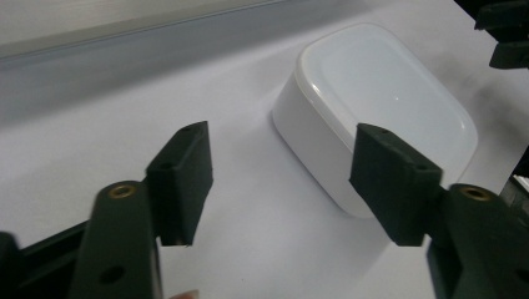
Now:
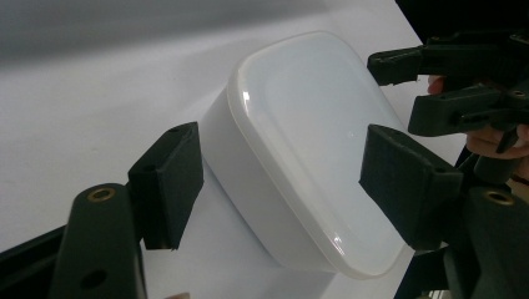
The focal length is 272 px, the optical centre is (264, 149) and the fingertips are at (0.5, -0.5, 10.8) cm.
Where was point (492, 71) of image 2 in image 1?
out of view
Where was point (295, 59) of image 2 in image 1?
[344, 45]
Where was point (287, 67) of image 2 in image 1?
[338, 52]
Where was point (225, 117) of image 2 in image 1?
[294, 92]
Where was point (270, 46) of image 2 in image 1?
[323, 38]
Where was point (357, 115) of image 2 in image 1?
[402, 84]
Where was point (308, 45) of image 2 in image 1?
[354, 34]
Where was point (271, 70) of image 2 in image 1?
[325, 55]
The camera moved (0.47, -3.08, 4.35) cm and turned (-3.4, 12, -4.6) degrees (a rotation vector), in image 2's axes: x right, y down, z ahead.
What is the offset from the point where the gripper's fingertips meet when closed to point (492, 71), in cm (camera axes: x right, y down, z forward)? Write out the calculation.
Match in image 1: out of view, so can't triangulate
Depth ≈ 18.4 cm
Right of the camera ≈ 15.6 cm
Down from the camera ≈ -5.4 cm
From the fingertips = (right, down, depth) - fingertips = (15.6, -5.4, 18.4) - (0.5, -0.5, 10.8) = (15.1, -4.9, 7.6) cm
Between the fingers? no
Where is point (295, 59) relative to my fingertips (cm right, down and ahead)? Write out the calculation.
Match in image 1: (344, 45)
Lens distortion: small
Corrected for the turn = (344, 45) rotated by (3.4, -12, 4.6) degrees = (295, 35)
Parallax in y = 35 - 59 = -24 px
Pixels from centre = 35 - 149 = -114 px
Depth = (focal length × move down - pixels from centre × move ahead) / parallax = (272 × (-3.08) - (-114) × 4.35) / (-24) = (-837.76 - (-495.9)) / (-24) = -341.86 / (-24) = 14.2 cm
Right of the camera = (x - centre x) × depth / focal length = (295 - 264) × 14.2 / 272 = 1.6 cm
Down from the camera = (y - centre y) × depth / focal length = (59 - 149) × 14.2 / 272 = -4.7 cm
From the fingertips = (right, down, depth) - fingertips = (1.6, -4.7, 14.2) - (0.5, -0.5, 10.8) = (1.1, -4.2, 3.4) cm
Between the fingers? no
